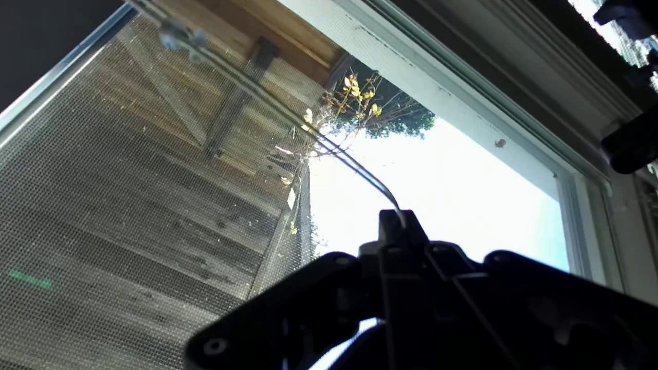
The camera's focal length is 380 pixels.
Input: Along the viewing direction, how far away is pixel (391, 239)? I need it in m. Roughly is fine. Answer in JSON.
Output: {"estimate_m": 0.14}
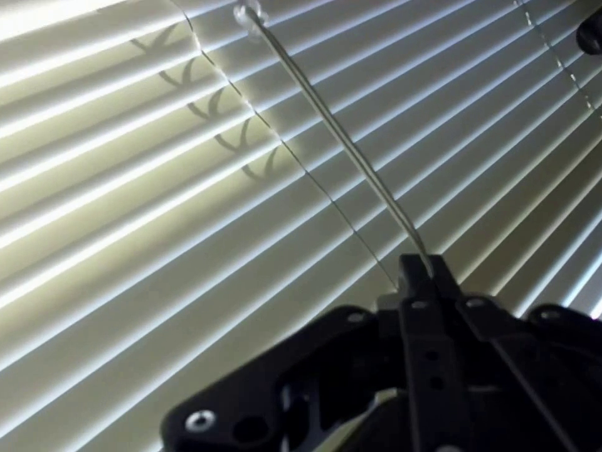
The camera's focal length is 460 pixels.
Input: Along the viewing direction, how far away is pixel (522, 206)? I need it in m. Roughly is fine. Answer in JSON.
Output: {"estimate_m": 0.31}
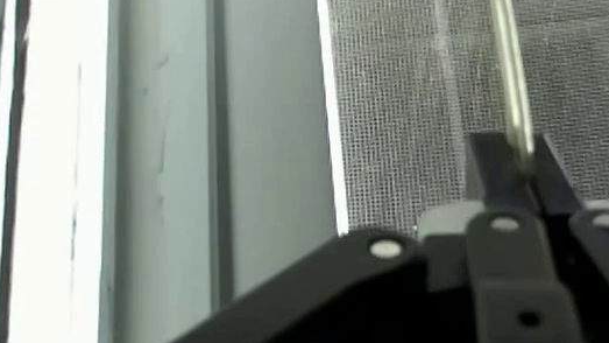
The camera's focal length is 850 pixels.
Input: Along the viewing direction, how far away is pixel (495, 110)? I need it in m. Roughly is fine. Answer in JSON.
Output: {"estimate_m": 0.26}
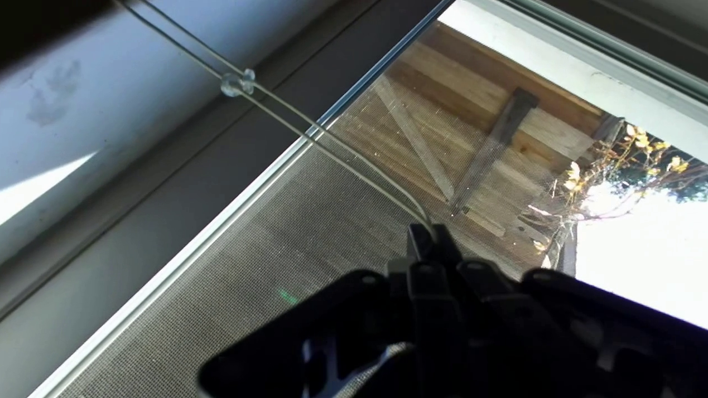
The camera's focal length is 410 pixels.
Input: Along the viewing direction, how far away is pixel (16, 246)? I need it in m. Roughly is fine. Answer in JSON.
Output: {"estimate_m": 0.20}
